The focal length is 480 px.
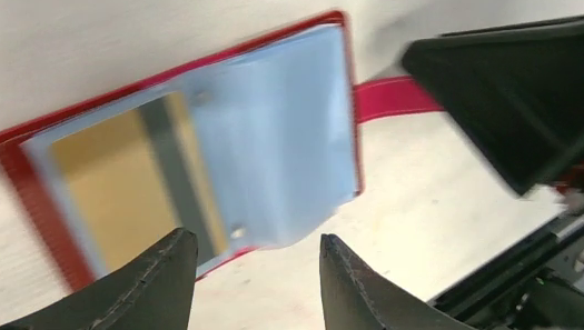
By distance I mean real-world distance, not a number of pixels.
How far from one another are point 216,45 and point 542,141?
0.440 feet

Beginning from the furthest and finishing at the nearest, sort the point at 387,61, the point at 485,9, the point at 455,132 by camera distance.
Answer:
the point at 455,132 → the point at 485,9 → the point at 387,61

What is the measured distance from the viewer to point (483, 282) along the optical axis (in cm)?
41.7

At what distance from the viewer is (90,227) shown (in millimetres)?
195

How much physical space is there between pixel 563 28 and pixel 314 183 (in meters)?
0.124

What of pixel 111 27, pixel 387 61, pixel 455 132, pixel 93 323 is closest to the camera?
pixel 93 323

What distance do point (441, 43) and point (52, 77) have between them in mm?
154

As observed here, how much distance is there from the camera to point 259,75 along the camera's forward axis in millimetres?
214

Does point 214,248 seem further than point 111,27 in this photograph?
Yes

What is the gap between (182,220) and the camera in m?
0.214

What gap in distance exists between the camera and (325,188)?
0.818 ft

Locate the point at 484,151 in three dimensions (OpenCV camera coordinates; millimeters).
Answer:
(78, -5, 199)

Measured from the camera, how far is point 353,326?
0.086m

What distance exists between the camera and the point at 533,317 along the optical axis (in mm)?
431

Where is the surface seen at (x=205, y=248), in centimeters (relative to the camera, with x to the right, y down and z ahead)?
(-4.1, 4.0, 22.6)

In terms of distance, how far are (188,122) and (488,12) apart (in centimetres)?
19.3

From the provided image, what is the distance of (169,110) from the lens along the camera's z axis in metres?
0.193

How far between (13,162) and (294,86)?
0.121 m

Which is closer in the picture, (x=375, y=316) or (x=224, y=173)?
(x=375, y=316)

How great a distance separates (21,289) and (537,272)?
1.402ft

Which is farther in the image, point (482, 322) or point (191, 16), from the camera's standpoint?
point (482, 322)

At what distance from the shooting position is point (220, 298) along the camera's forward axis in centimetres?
25.6

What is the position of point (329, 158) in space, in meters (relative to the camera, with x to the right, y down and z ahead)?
(0.019, -0.003, 0.245)
